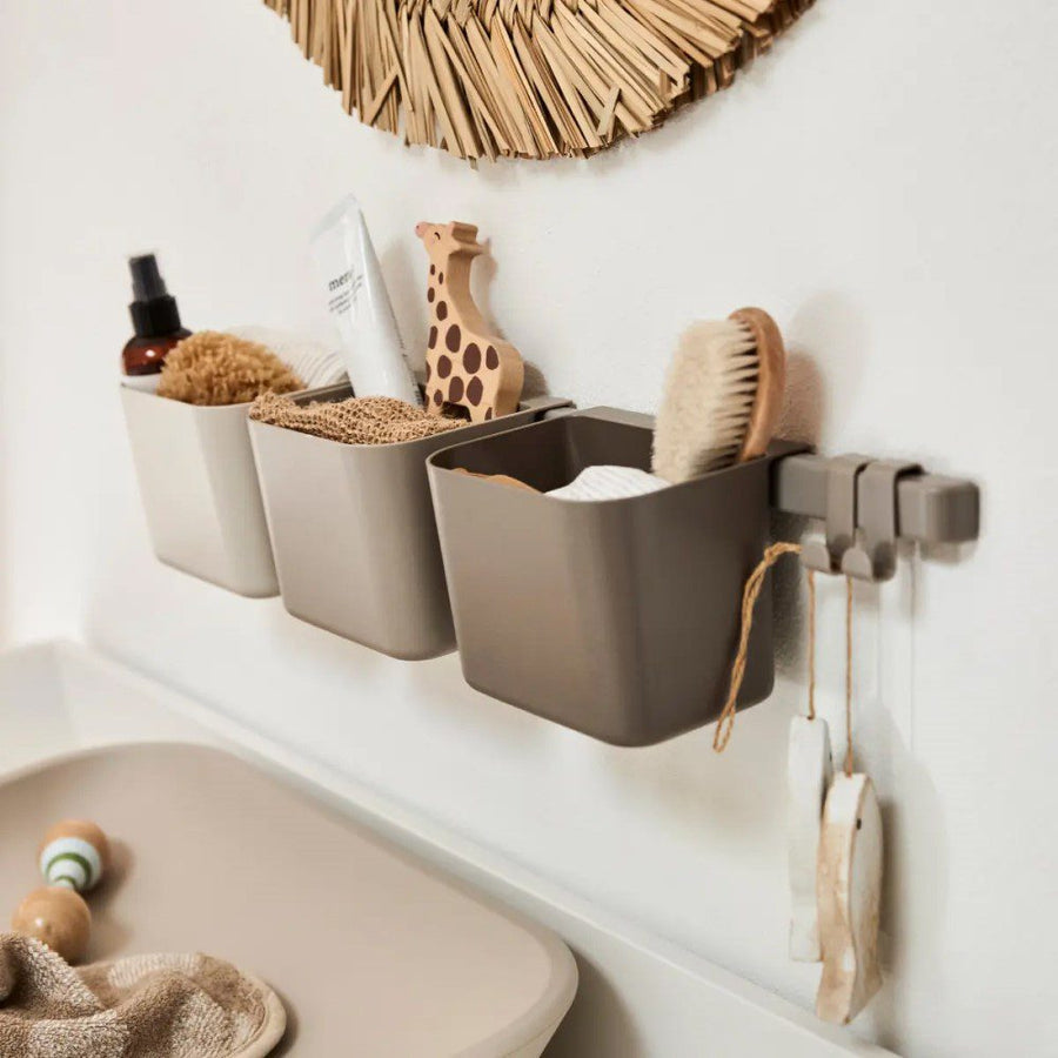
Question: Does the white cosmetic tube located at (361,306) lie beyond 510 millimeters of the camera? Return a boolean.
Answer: True

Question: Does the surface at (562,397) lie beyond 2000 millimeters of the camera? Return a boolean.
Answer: False

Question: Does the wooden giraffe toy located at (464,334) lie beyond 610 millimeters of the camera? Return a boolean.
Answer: True

